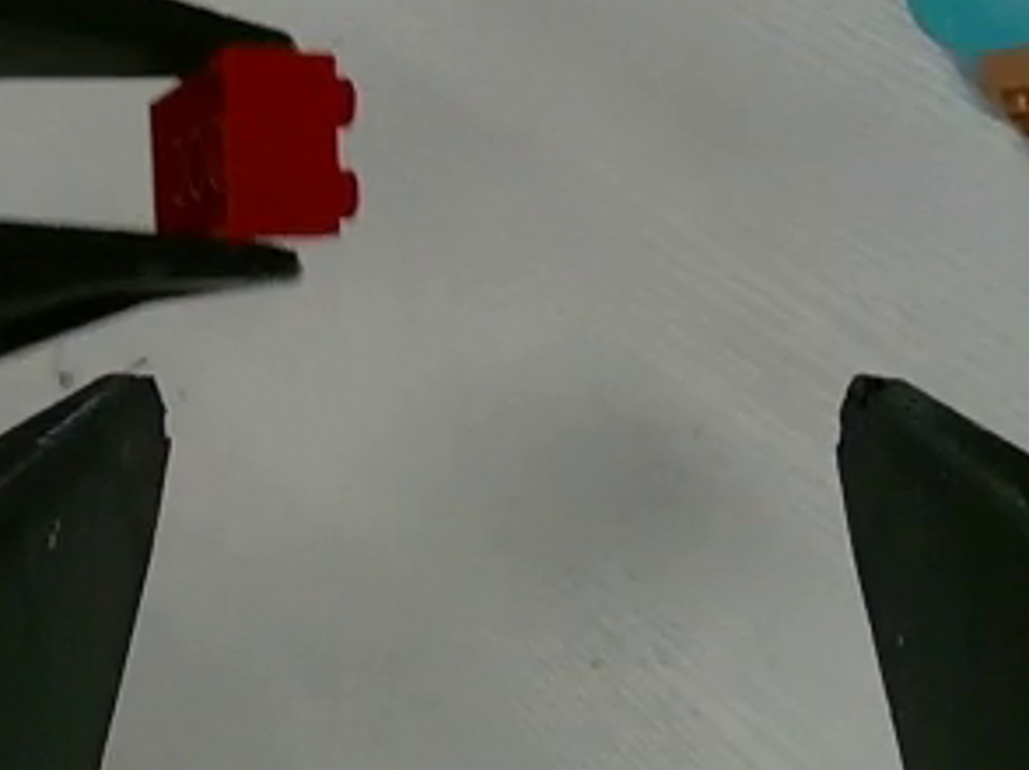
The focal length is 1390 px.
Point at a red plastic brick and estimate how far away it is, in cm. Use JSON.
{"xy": [246, 166], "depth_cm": 22.6}
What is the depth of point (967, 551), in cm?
10.6
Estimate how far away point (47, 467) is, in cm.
11.5
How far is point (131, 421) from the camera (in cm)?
13.7
